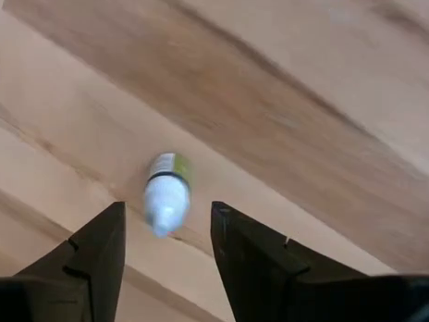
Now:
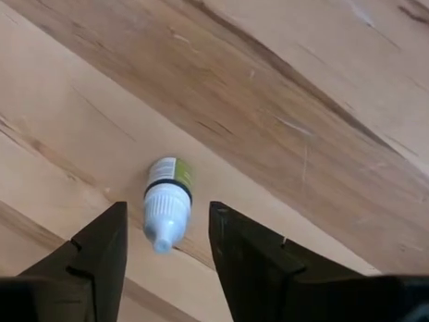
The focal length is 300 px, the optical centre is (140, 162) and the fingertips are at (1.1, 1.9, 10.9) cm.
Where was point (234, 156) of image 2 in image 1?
[229, 150]
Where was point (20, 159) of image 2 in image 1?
[33, 159]
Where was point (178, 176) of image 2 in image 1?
[176, 169]
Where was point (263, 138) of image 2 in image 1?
[255, 132]
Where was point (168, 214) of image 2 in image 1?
[167, 203]
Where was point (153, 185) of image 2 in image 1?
[152, 178]
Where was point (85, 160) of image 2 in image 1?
[92, 158]
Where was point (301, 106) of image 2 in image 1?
[290, 103]
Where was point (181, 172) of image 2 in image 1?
[179, 165]
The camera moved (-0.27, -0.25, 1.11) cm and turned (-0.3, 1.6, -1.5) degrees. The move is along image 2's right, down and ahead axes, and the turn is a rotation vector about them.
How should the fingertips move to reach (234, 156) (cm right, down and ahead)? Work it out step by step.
Match in image 1: (229, 150)
Lens distortion: small
Corrected for the turn = (229, 150) rotated by (0.3, -1.6, 1.5) degrees = (220, 151)
Shift in x = 220 - 234 = -14 px
Pixels from centre = 220 - 140 = 80 px
Depth = (focal length * move right - pixels from centre * move ahead) / shift = (300 * (-0.27) - 80 * 1.11) / (-14) = (-81 - 88.8) / (-14) = -169.8 / (-14) = 12.1 cm
Right of the camera = (x - centre x) * depth / focal length = (234 - 140) * 12.1 / 300 = 3.8 cm
Down from the camera = (y - centre y) * depth / focal length = (156 - 162) * 12.1 / 300 = -0.2 cm
Offset = (right, down, depth) - fingertips = (3.8, -0.2, 12.1) - (1.1, 1.9, 10.9) = (2.7, -2.1, 1.2) cm
Between the fingers? no
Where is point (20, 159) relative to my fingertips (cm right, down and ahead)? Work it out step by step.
Match in image 1: (33, 159)
Lens distortion: small
Corrected for the turn = (33, 159) rotated by (0.3, -1.6, 1.5) degrees = (24, 154)
Shift in y = 154 - 159 = -5 px, too small to triangulate
Depth by eye ~ 14.4 cm
Right of the camera = (x - centre x) * depth / focal length = (20 - 140) * 14.4 / 300 = -5.8 cm
Down from the camera = (y - centre y) * depth / focal length = (159 - 162) * 14.4 / 300 = -0.1 cm
Offset = (right, down, depth) - fingertips = (-5.8, -0.1, 14.4) - (1.1, 1.9, 10.9) = (-6.9, -2.0, 3.5) cm
Between the fingers? no
